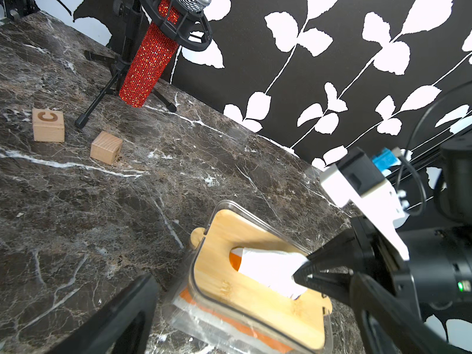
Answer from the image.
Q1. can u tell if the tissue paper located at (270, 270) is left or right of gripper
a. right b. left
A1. a

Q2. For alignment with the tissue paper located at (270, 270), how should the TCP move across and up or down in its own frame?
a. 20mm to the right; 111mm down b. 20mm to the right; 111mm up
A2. a

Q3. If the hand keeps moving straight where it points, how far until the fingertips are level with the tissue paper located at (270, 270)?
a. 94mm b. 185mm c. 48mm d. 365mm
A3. a

